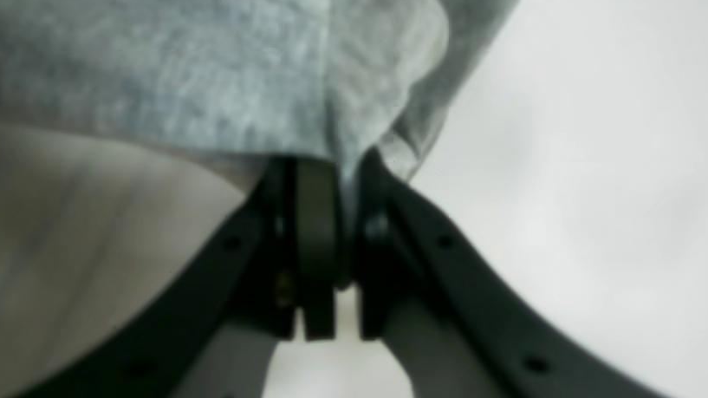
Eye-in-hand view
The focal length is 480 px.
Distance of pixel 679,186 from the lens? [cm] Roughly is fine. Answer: About 19 cm from the camera.
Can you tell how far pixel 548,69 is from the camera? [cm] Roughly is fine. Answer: Roughly 18 cm from the viewpoint.
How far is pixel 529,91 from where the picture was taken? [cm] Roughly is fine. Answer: It's about 18 cm away.
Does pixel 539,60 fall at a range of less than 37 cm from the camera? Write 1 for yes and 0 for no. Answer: 1
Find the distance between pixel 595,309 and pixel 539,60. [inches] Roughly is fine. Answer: Around 4 in, point to point.
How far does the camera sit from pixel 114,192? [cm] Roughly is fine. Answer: I'd estimate 16 cm.
